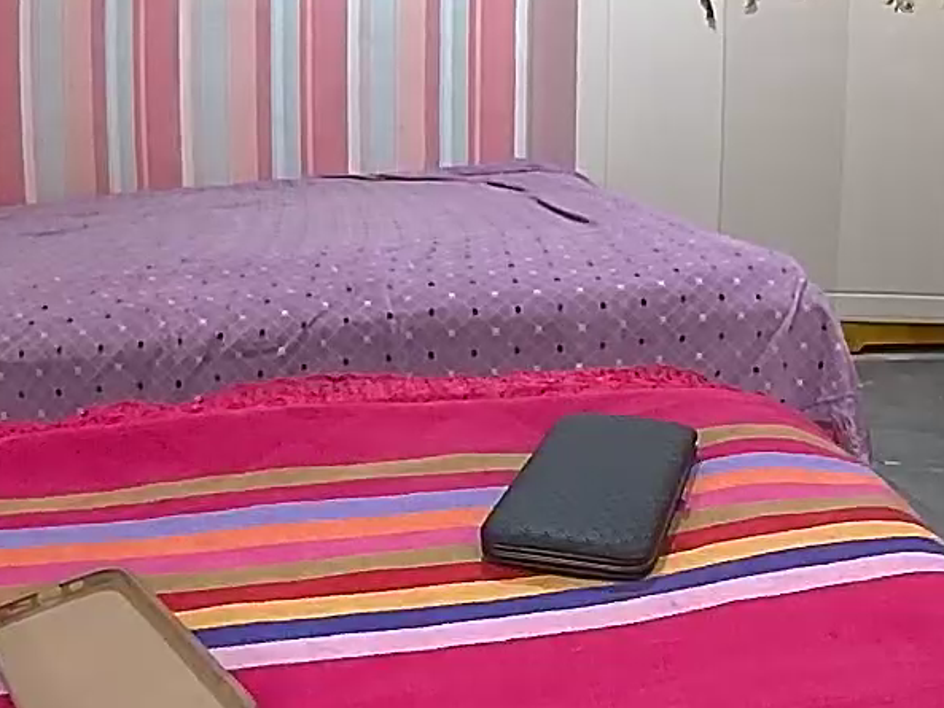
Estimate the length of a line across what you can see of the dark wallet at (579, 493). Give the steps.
True size ≈ 8.3 cm
Edge pixels: (509, 486), (681, 505)
Size in the image = sqrt((681 - 509)^2 + (505 - 486)^2) = 173 px
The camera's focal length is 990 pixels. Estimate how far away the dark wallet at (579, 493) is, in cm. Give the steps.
Depth = focal length * true size / size in the image = 990 * 8.3 / 173 = 47.5 cm
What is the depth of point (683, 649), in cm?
37.2
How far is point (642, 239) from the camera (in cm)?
141.7
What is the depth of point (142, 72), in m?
2.620
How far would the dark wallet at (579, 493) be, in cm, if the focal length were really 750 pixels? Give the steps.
Depth = focal length * true size / size in the image = 750 * 8.3 / 173 = 36.0 cm
